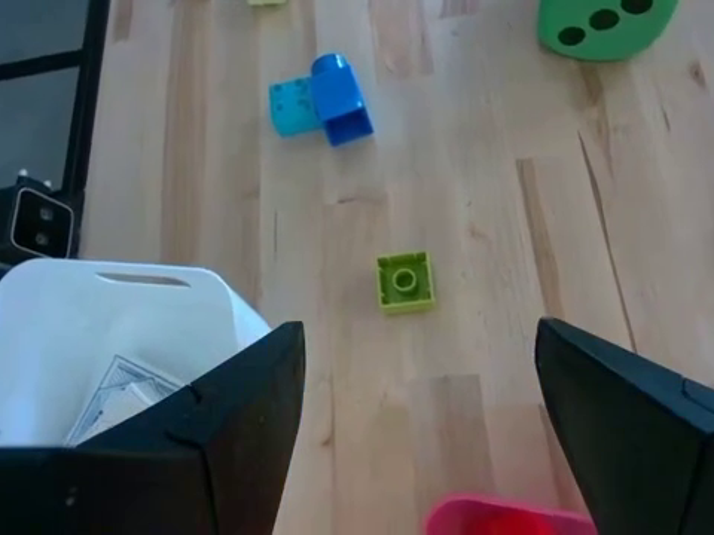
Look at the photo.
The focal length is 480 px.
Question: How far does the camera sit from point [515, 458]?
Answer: 0.261 m.

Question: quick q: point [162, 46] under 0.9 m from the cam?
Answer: Yes.

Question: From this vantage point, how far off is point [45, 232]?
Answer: Estimated at 0.334 m.

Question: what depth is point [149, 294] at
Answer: Roughly 0.295 m from the viewpoint.

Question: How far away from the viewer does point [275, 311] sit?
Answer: It's roughly 0.317 m from the lens.

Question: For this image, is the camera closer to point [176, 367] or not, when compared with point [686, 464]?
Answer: No.

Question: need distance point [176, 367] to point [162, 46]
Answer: Around 0.272 m, point to point.

